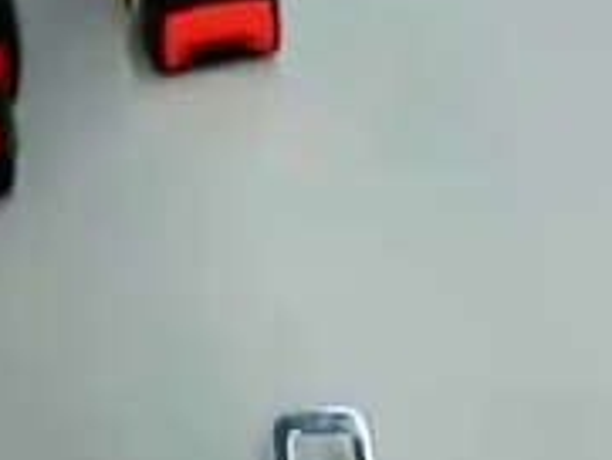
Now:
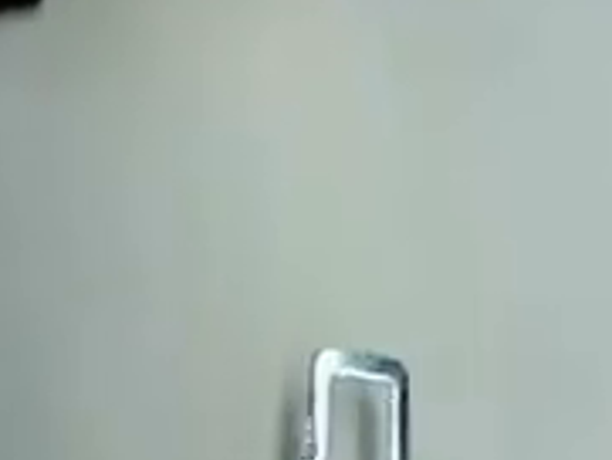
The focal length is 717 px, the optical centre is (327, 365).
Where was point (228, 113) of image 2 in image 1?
[198, 259]
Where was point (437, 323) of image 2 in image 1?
[432, 418]
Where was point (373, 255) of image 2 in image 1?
[358, 366]
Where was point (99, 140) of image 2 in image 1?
[83, 309]
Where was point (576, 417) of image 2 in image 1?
out of view
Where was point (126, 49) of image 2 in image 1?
[95, 216]
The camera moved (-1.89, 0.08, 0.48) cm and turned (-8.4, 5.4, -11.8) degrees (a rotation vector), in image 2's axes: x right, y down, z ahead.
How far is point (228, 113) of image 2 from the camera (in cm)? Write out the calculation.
Same point in image 1: (198, 259)
Lens distortion: too large to triangulate
Depth by eye ≈ 19.0 cm
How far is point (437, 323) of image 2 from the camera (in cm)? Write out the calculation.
Same point in image 1: (432, 418)
Lens distortion: small
Corrected for the turn = (432, 418) rotated by (8.4, -5.4, 11.8) degrees = (362, 327)
Shift in x = 362 - 437 = -75 px
Pixels from centre = 362 - 327 = 35 px
Depth = (focal length × move right - pixels from centre × move ahead) / shift = (717 × (-1.89) - 35 × 0.48) / (-75) = (-1355.13 - 16.8) / (-75) = -1371.93 / (-75) = 18.3 cm
